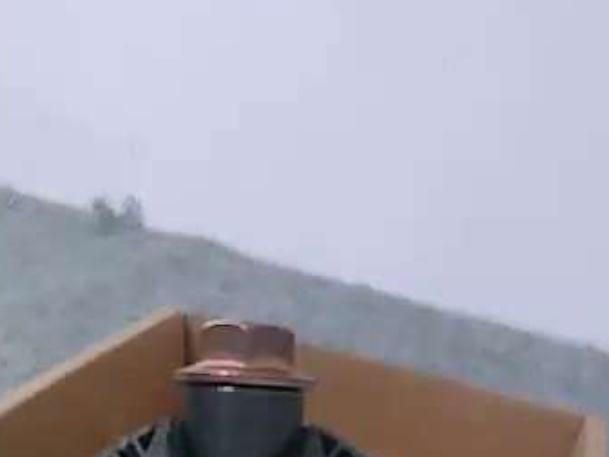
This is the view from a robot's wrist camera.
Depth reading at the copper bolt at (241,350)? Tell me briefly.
Roughly 11.5 centimeters from the viewpoint.
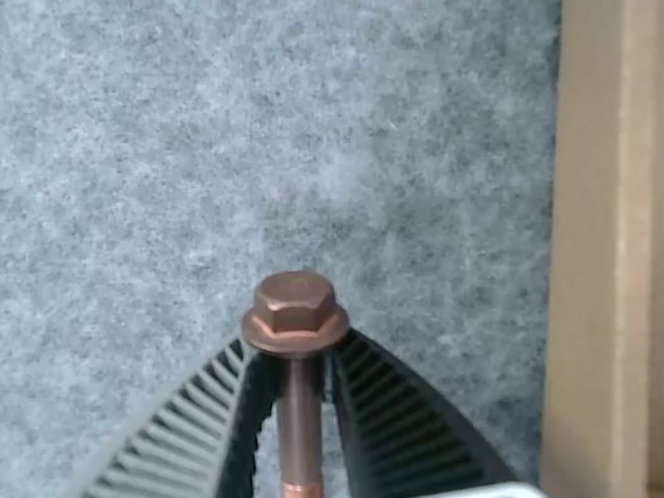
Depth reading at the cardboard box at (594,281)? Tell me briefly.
Roughly 10.3 centimeters from the viewpoint.
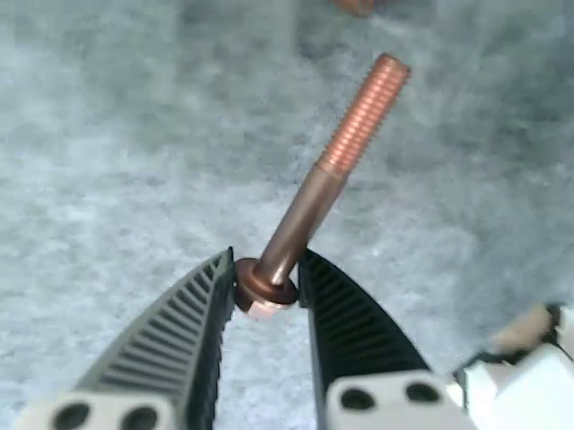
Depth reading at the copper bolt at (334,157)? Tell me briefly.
Roughly 10.5 centimeters from the viewpoint.
